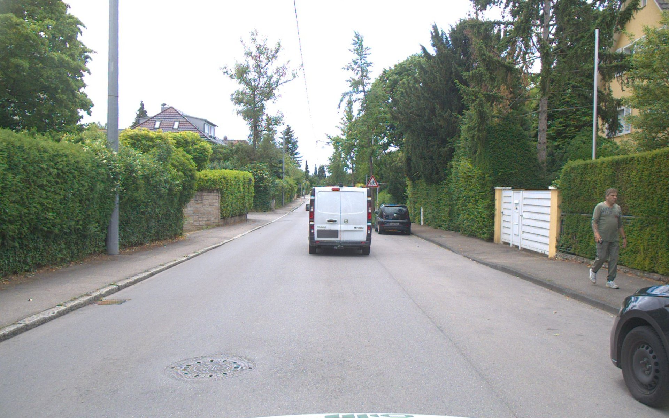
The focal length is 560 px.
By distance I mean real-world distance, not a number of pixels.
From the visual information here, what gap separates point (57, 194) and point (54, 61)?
775 cm

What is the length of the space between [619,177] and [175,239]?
14.5 m

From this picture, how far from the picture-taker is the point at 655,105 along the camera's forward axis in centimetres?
1449

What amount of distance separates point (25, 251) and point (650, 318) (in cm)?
1025

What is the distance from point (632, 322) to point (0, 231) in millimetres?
9392

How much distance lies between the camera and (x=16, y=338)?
6.58 meters

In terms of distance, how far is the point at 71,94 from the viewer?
17283mm

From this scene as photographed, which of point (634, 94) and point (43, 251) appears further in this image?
point (634, 94)

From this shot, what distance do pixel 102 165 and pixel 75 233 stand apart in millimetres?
1576

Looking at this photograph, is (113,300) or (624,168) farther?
(624,168)

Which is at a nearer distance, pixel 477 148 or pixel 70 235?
pixel 70 235

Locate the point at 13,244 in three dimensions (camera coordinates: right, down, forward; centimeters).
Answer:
(-577, 65, 995)

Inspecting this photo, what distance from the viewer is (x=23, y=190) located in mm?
9809

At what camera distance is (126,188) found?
14.8 m

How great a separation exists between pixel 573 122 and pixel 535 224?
80.1 feet

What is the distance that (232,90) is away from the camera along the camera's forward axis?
52203mm

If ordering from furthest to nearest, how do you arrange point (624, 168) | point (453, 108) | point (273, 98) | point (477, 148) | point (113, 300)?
point (273, 98), point (453, 108), point (477, 148), point (624, 168), point (113, 300)

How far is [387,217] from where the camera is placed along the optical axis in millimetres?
27922

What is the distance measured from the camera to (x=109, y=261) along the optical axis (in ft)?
43.4

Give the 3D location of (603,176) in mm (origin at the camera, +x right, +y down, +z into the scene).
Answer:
(6043, -646, 12901)

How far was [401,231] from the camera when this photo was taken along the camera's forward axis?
96.7 ft

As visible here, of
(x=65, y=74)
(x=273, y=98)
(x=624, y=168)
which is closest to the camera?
(x=624, y=168)

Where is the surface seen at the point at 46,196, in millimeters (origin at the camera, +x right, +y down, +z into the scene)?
(-5509, -166, 10552)
